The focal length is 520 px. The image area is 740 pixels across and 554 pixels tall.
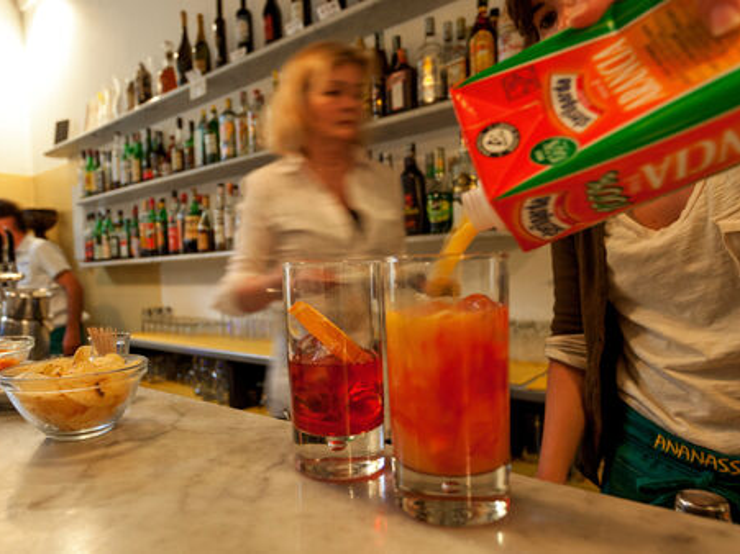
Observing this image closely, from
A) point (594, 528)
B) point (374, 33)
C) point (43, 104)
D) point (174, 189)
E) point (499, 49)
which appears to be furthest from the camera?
point (43, 104)

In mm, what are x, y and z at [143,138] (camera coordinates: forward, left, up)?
(3346, 1442, 884)

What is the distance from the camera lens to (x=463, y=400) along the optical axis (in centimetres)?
39

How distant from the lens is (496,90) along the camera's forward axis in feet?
1.35

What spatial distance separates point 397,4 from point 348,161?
3.09ft

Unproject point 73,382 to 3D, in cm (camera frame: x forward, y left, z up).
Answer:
(61, 34, -12)

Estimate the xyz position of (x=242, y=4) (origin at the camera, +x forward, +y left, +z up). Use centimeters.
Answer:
(266, 65, 139)

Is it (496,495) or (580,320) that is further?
(580,320)

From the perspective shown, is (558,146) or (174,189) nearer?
(558,146)

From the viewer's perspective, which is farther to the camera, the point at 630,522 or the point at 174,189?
the point at 174,189

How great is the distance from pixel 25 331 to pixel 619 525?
154 centimetres

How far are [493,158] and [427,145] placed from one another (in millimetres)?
1817

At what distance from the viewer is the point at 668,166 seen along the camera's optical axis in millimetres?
338

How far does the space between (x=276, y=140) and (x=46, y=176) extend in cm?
390

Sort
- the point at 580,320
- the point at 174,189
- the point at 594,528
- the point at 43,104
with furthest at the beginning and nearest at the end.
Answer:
the point at 43,104, the point at 174,189, the point at 580,320, the point at 594,528

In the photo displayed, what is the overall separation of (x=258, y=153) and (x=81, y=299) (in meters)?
1.61

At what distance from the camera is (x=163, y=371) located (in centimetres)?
291

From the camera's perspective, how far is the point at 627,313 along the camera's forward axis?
32.0 inches

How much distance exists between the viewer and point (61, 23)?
13.8 ft

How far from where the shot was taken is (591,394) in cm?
83

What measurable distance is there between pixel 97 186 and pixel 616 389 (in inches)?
143

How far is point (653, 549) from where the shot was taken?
1.16 ft

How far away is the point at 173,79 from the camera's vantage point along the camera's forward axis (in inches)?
119
